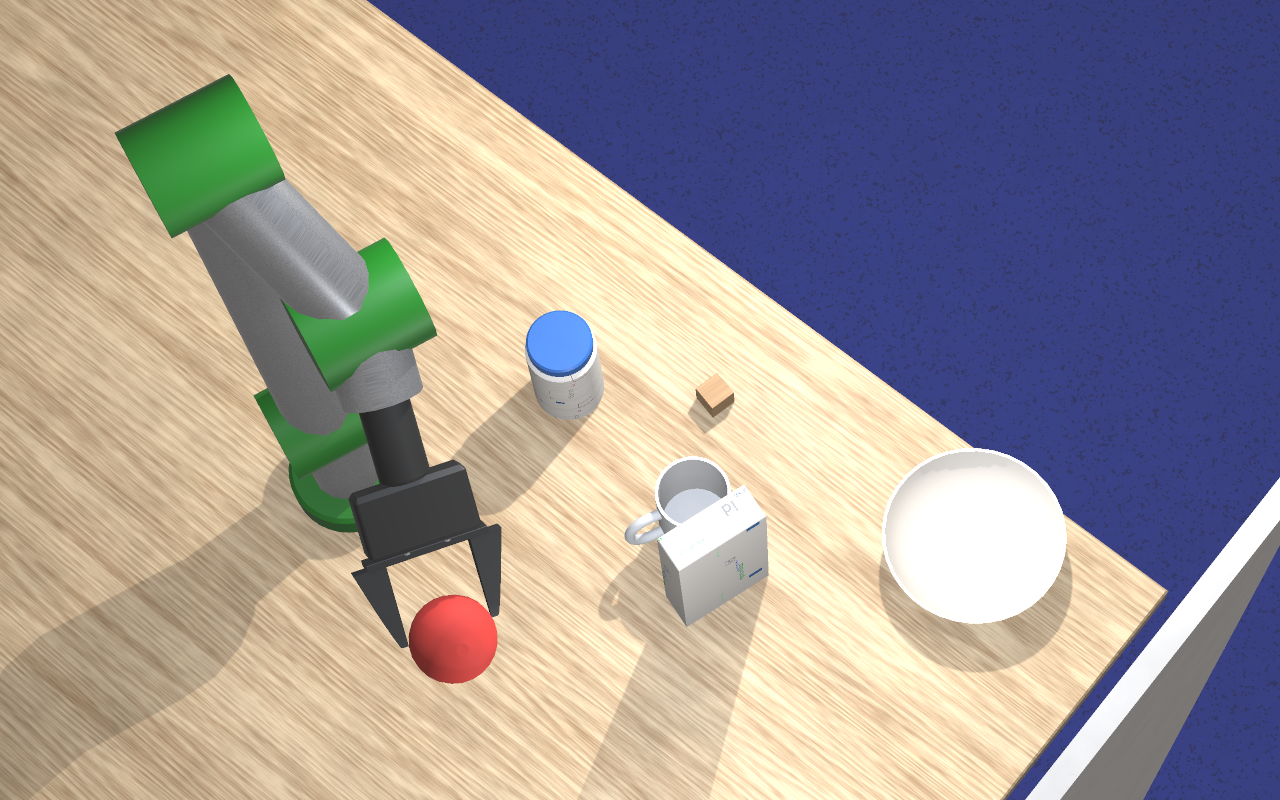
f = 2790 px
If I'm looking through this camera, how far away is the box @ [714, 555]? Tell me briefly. Roughly 2.47 m.
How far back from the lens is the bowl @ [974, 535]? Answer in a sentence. That's 2.63 m.
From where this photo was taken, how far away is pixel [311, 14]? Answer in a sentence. I'd say 2.87 m.
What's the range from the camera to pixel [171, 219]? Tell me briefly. Depth: 2.01 m.
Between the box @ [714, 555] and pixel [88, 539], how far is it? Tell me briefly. Somewhere around 0.63 m.
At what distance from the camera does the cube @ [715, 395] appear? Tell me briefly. Maybe 2.67 m.
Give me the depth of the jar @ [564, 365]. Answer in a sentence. It's about 2.58 m away.
